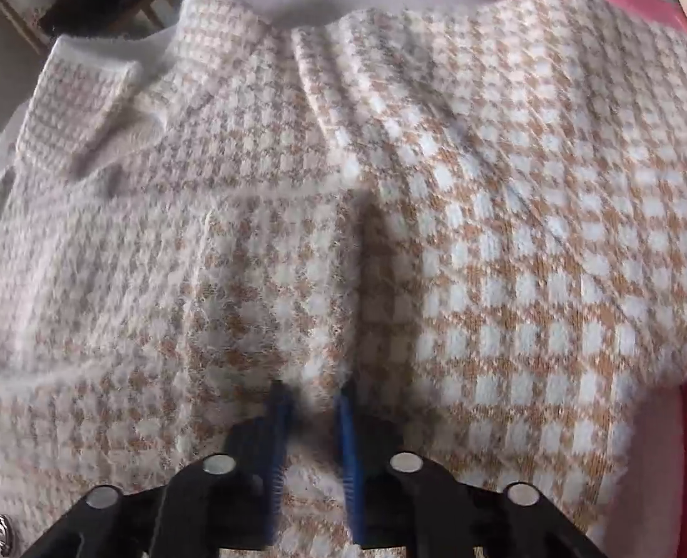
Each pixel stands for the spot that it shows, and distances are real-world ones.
pixel column 214, row 420 ↔ pixel column 555, row 401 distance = 10 cm
pixel column 296, row 417 depth (from camera) = 11 cm
Euclidean distance pixel column 131, row 136 to pixel column 450, row 538 = 26 cm
